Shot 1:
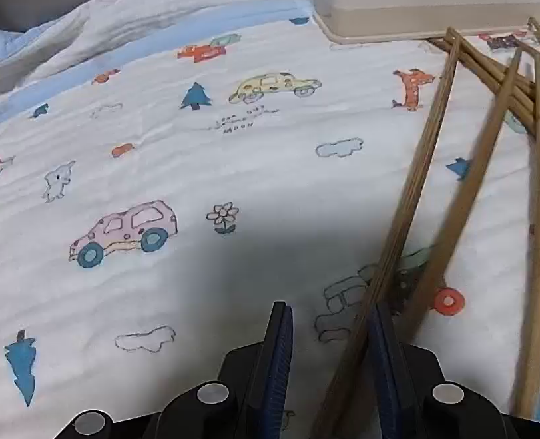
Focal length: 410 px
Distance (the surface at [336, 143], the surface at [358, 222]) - 4.7cm
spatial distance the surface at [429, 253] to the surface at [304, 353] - 6.0cm
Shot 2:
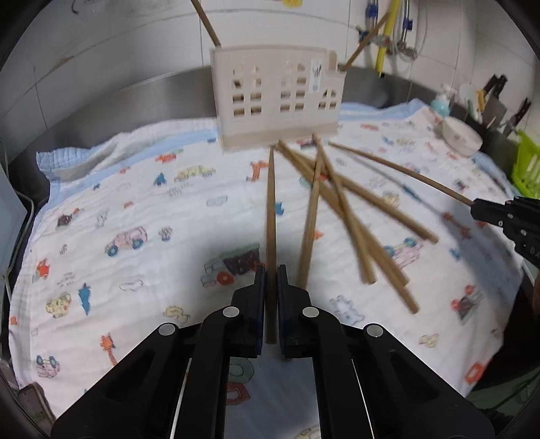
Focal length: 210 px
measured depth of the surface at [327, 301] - 13.9cm
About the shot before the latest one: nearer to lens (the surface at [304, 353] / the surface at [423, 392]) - the surface at [423, 392]
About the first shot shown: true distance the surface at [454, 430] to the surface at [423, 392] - 1.4cm
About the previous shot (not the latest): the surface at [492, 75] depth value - 20.4cm
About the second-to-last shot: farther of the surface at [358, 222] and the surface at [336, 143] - the surface at [336, 143]
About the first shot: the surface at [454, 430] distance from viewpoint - 6.4cm
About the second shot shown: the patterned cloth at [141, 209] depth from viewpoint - 19.5cm
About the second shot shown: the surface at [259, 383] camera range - 9.9cm
